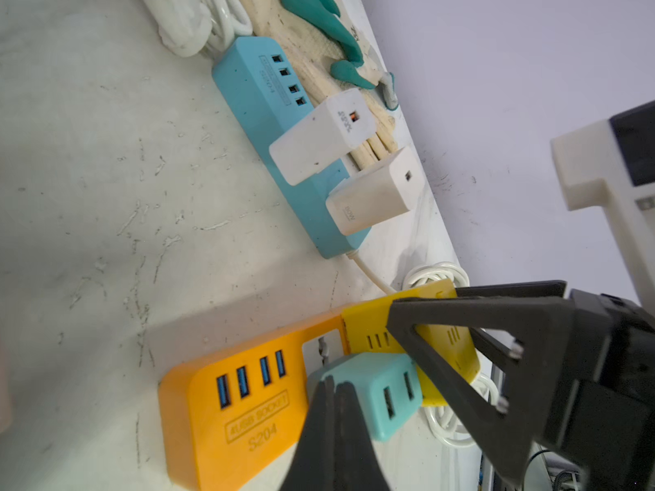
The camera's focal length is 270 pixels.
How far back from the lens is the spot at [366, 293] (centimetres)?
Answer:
roughly 27.0 cm
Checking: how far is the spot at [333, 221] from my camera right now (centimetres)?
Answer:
roughly 21.2 cm
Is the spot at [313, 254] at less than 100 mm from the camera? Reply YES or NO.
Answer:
NO
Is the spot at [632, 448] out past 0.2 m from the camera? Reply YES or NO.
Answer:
NO
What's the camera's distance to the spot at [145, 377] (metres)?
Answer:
roughly 0.129 m
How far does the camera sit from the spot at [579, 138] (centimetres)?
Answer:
roughly 11.6 cm
